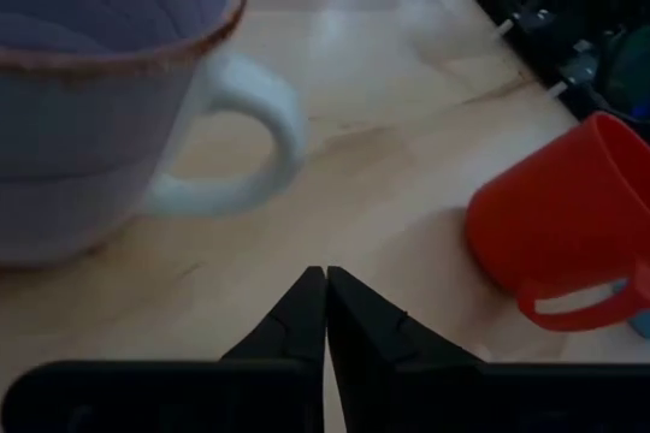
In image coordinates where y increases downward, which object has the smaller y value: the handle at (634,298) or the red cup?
The red cup.
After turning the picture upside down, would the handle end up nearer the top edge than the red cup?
Yes.
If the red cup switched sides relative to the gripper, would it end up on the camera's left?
Yes.
